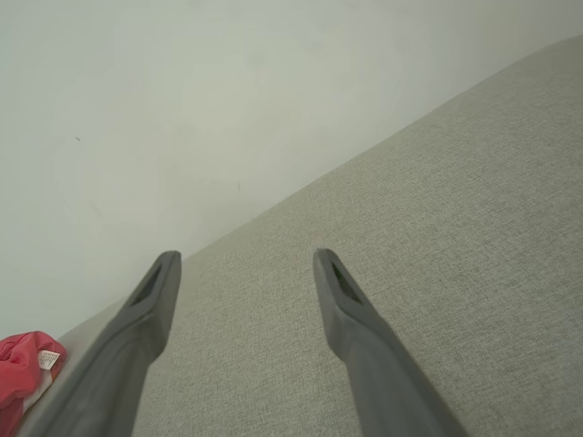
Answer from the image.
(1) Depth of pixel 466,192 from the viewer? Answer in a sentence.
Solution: Looking through the camera, pixel 466,192 is about 0.281 metres away.
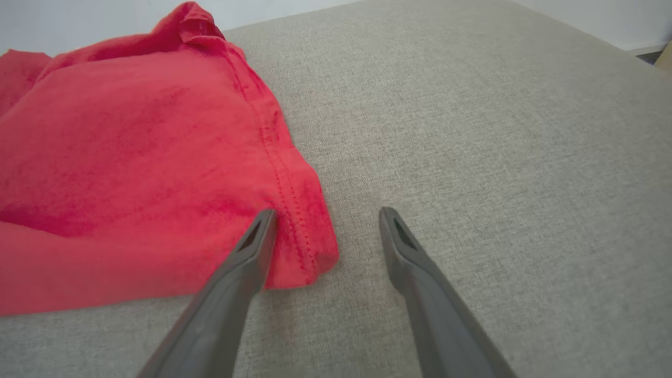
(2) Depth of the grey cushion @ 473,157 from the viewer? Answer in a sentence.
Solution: Looking through the camera, the grey cushion @ 473,157 is about 0.140 metres away.
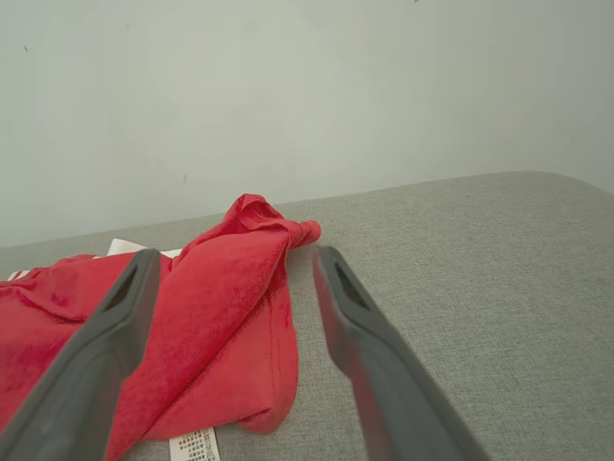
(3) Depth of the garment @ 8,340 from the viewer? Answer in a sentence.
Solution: Looking through the camera, the garment @ 8,340 is about 0.229 metres away.
